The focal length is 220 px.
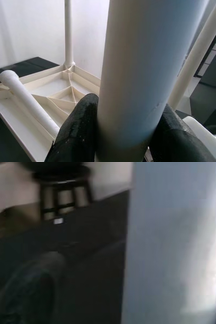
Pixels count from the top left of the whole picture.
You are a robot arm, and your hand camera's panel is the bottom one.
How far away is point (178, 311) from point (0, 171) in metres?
0.854

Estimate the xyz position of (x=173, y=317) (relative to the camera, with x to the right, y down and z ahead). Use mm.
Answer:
(19, 22, 67)

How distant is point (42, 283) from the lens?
7.3 cm

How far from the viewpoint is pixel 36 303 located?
0.225 ft

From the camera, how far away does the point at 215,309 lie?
0.225 feet

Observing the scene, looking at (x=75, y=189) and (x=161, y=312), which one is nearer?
(x=161, y=312)

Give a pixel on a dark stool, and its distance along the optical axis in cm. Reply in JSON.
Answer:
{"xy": [64, 185], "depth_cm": 86.0}

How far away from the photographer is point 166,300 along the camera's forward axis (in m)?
0.065

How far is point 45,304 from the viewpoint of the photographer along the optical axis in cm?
7.4

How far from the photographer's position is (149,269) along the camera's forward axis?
0.063 m

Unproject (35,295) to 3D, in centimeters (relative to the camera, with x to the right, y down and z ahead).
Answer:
(-2.2, 1.6, 6.8)

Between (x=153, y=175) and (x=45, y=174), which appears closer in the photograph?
(x=153, y=175)

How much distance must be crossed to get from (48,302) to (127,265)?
3.0 cm

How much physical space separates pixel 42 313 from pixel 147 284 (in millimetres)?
34

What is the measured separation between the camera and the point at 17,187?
2.643ft

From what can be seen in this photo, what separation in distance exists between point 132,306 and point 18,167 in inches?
33.39

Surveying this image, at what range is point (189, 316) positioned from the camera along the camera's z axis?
67 millimetres

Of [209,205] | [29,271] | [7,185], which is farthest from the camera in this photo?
[7,185]
